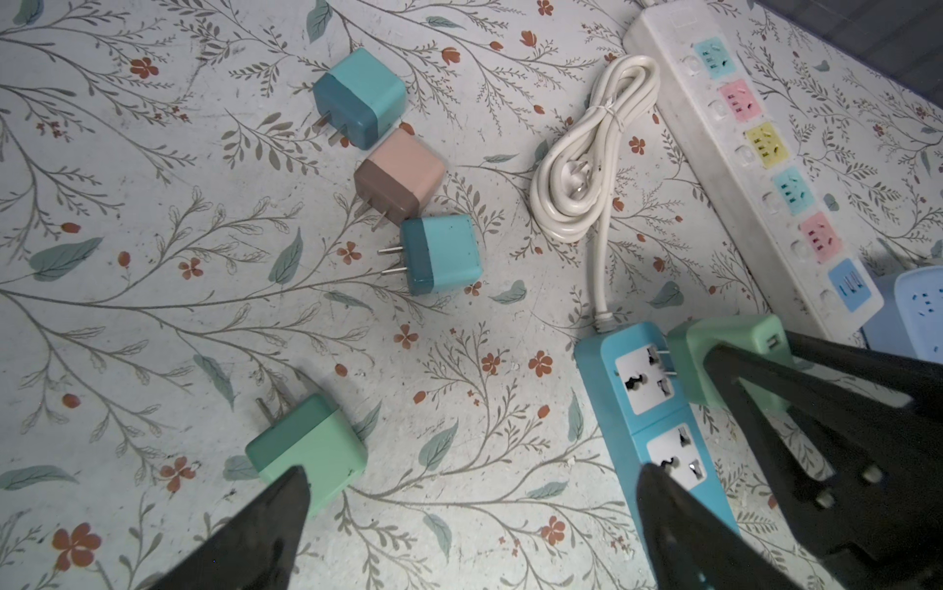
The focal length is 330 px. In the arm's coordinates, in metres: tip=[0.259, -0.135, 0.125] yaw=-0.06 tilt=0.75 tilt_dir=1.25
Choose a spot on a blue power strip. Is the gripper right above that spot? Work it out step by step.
Blue power strip: at (597, 408)
Going straight down, the gripper lands at: (426, 433)
Error right in the image ~ 0.115 m
Error up in the image ~ 0.011 m
Image right, in the arm's axes = (cos(yaw), sin(yaw)) = (cos(-0.06), sin(-0.06)) = (0.998, -0.060)
Image up, in the arm's axes = (-sin(yaw), cos(yaw)) = (0.060, 0.998)
Move = error right * image right + error up * image up = 0.115 * (0.998, -0.060) + 0.011 * (0.060, 0.998) = (0.115, 0.004) m
Target = tip + move = (0.259, -0.135) + (0.115, 0.004) = (0.374, -0.131) m
Length of the move = sqrt(0.115**2 + 0.004**2) = 0.115 m
Lined up (within 0.02 m)? 0.115 >= 0.02, so no
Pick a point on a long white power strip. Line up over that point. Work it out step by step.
Long white power strip: at (755, 153)
Going straight down, the gripper lands at: (426, 433)
Error right in the image ~ 0.265 m
Error up in the image ~ 0.199 m
Image right, in the arm's axes = (cos(yaw), sin(yaw)) = (cos(-0.06), sin(-0.06)) = (0.998, -0.060)
Image up, in the arm's axes = (-sin(yaw), cos(yaw)) = (0.060, 0.998)
Move = error right * image right + error up * image up = 0.265 * (0.998, -0.060) + 0.199 * (0.060, 0.998) = (0.276, 0.183) m
Target = tip + move = (0.259, -0.135) + (0.276, 0.183) = (0.535, 0.048) m
Length of the move = sqrt(0.276**2 + 0.183**2) = 0.331 m
Lined up already (within 0.02 m)? 0.331 >= 0.02, so no
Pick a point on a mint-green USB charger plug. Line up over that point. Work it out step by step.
Mint-green USB charger plug: at (709, 337)
Going straight down, the gripper lands at: (426, 433)
Error right in the image ~ 0.133 m
Error up in the image ~ 0.047 m
Image right, in the arm's axes = (cos(yaw), sin(yaw)) = (cos(-0.06), sin(-0.06)) = (0.998, -0.060)
Image up, in the arm's axes = (-sin(yaw), cos(yaw)) = (0.060, 0.998)
Move = error right * image right + error up * image up = 0.133 * (0.998, -0.060) + 0.047 * (0.060, 0.998) = (0.136, 0.039) m
Target = tip + move = (0.259, -0.135) + (0.136, 0.039) = (0.395, -0.096) m
Length of the move = sqrt(0.136**2 + 0.039**2) = 0.141 m
Lined up already (within 0.02 m)? 0.141 >= 0.02, so no
